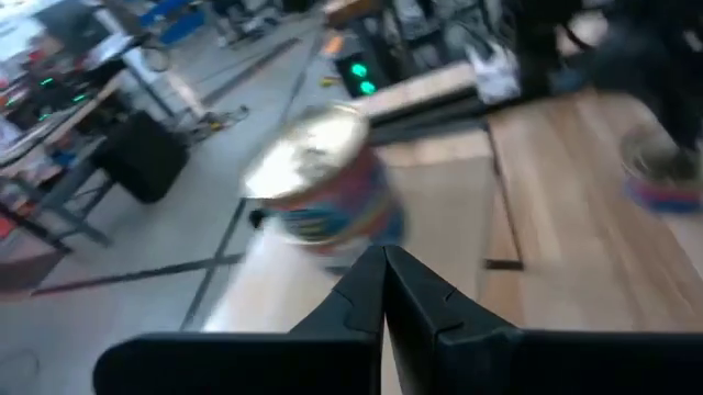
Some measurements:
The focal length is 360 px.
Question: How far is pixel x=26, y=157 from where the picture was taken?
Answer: 240.4 cm

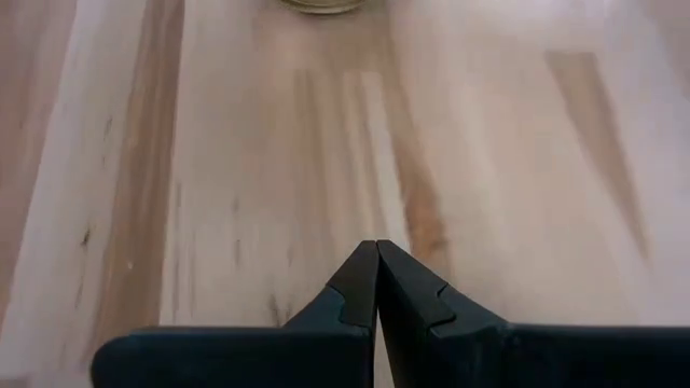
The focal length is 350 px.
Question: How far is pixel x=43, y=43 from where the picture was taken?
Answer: 14.2 cm

